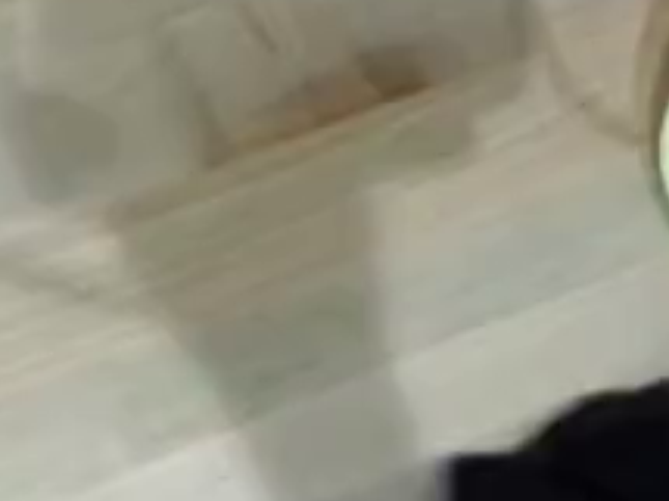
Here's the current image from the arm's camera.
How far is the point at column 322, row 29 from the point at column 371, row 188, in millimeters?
55 millimeters
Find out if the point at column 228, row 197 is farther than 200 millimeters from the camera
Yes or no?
Yes
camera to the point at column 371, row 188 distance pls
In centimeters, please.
37.7 centimeters
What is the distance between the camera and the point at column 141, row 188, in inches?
14.2 inches
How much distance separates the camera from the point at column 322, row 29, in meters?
0.353 meters
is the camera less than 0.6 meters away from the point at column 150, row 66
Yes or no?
Yes
